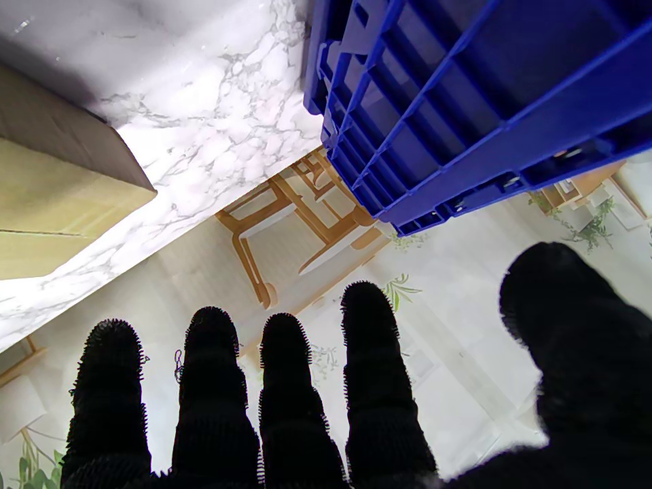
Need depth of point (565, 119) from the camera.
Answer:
10.7 centimeters
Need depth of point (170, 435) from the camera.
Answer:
53.1 centimeters
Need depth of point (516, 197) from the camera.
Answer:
86.6 centimeters
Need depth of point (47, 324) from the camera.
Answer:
50.0 centimeters
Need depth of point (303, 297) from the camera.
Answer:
66.9 centimeters
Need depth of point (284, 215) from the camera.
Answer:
72.3 centimeters
